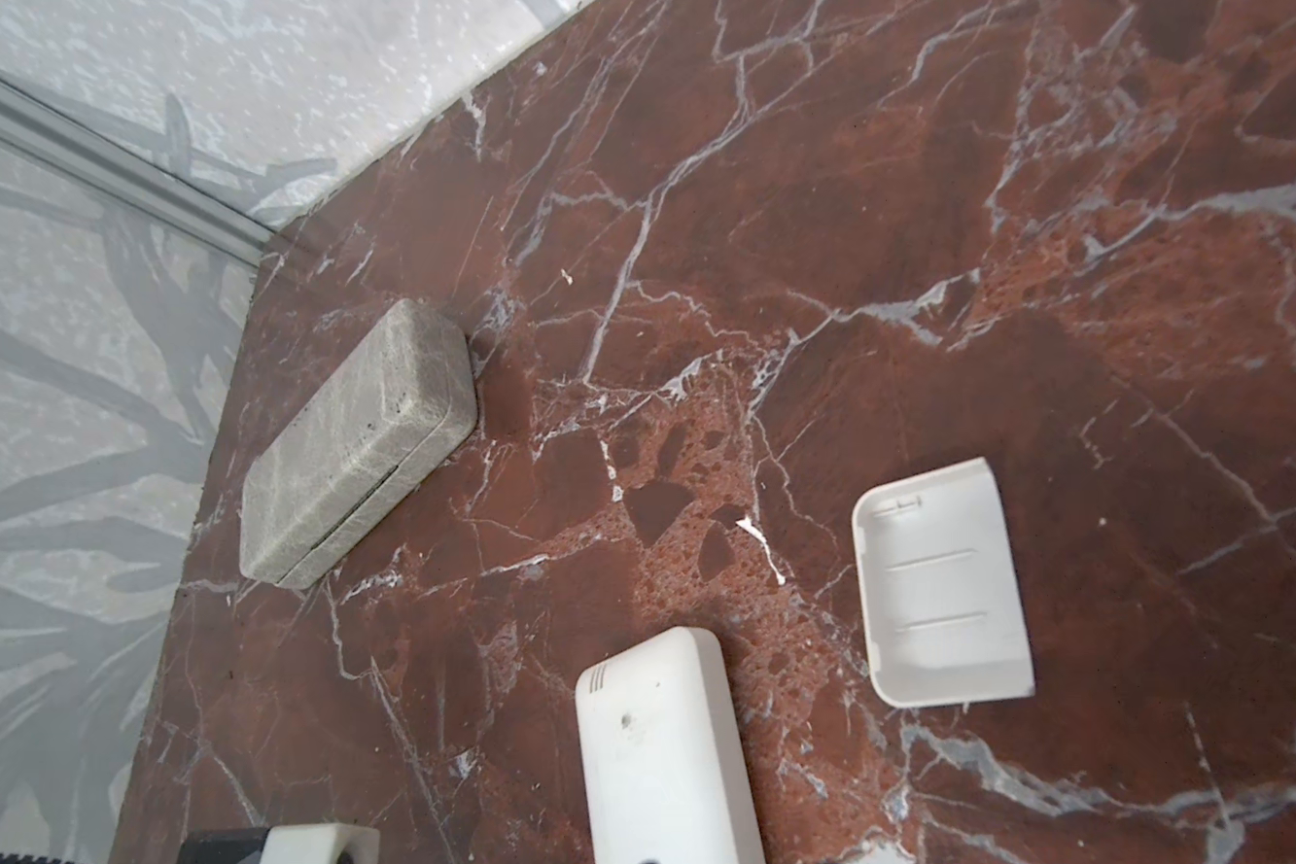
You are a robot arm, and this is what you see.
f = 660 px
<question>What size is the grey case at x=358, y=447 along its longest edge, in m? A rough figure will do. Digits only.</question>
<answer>0.17</answer>
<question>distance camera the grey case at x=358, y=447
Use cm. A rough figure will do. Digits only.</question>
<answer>30</answer>
